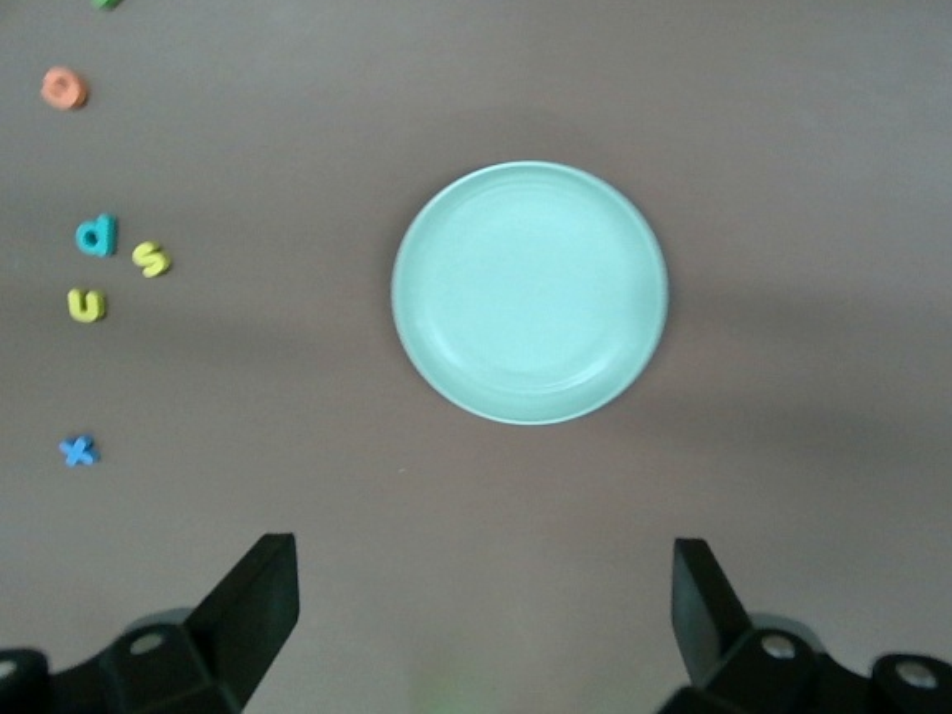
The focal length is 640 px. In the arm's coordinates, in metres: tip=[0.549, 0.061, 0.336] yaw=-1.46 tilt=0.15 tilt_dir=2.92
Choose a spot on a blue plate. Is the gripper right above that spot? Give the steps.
Blue plate: pixel (531, 283)
Where the gripper would land: (535, 287)
Gap right in the image ≈ -0.003 m
Gap up in the image ≈ 0.003 m
Image right, in the arm's axes = (cos(yaw), sin(yaw)) = (cos(-1.46), sin(-1.46)) = (0.111, -0.994)
Image up, in the arm's axes = (-sin(yaw), cos(yaw)) = (0.994, 0.111)
Move = gap right × image right + gap up × image up = -0.003 × (0.111, -0.994) + 0.003 × (0.994, 0.111) = (0.003, 0.003) m
Target = tip + move = (0.549, 0.061) + (0.003, 0.003) = (0.552, 0.064) m
Distance to move = √(0.003² + 0.003²) = 0.004 m
Lined up (within 0.02 m)? 0.004 < 0.02, so yes
